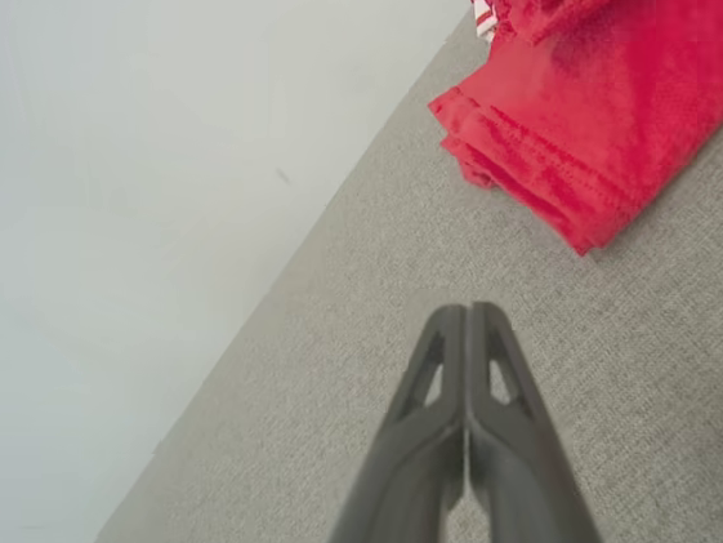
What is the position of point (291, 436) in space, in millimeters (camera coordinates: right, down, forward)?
(-38, 92, 363)

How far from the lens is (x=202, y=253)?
656 millimetres

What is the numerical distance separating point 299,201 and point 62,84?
20.9cm

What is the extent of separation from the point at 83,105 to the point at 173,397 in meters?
0.32

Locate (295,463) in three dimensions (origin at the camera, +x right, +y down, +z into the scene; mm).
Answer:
(-34, 101, 340)

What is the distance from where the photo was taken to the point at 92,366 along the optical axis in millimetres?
708

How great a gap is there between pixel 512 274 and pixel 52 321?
55.7 cm

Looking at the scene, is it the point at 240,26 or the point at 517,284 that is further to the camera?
the point at 240,26

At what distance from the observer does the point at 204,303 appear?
682mm

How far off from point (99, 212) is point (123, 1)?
0.606 ft

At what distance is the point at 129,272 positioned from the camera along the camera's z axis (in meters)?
0.66

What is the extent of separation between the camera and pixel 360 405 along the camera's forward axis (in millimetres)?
307

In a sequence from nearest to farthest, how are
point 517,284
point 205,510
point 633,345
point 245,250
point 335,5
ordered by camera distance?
point 633,345, point 517,284, point 205,510, point 335,5, point 245,250

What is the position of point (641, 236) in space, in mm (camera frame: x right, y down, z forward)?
(93, -12, 201)

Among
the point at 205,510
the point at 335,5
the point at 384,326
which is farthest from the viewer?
the point at 335,5

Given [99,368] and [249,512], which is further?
[99,368]

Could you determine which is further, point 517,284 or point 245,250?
point 245,250

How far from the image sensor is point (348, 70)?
1.901 ft

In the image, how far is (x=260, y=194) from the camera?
0.63 metres

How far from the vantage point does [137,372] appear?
715mm

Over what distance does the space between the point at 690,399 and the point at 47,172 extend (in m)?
0.59

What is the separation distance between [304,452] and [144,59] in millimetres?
382

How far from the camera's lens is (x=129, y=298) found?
2.207ft
